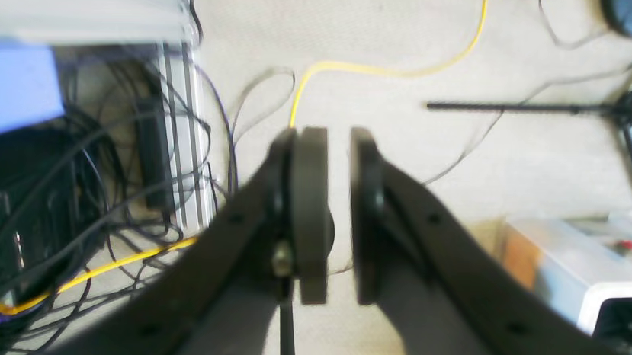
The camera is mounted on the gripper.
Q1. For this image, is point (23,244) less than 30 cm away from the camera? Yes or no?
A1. No.

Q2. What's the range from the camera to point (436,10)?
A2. About 76.6 cm.

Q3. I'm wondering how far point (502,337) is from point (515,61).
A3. About 87.8 cm.

